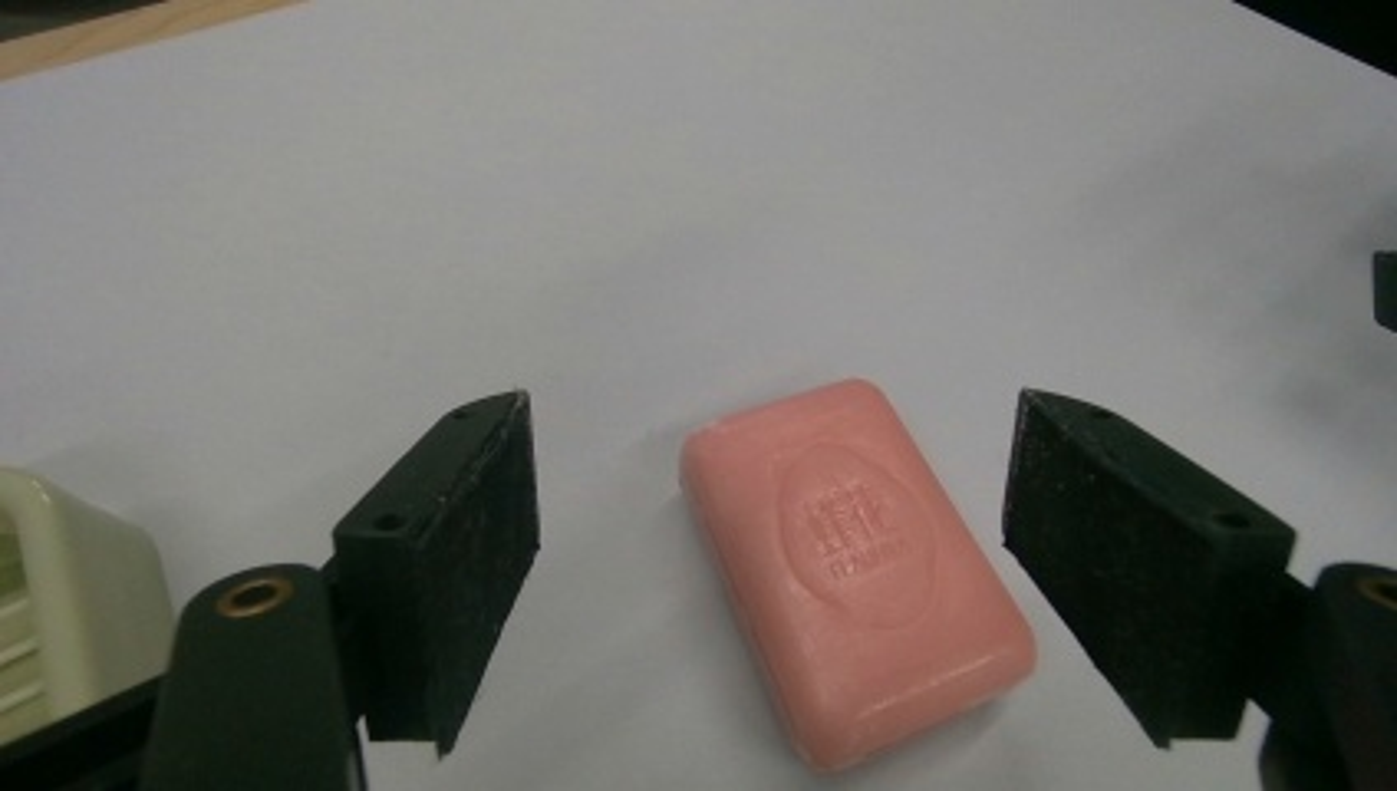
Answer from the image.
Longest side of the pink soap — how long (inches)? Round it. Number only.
3
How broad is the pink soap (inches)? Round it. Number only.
2
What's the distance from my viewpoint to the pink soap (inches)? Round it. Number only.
6
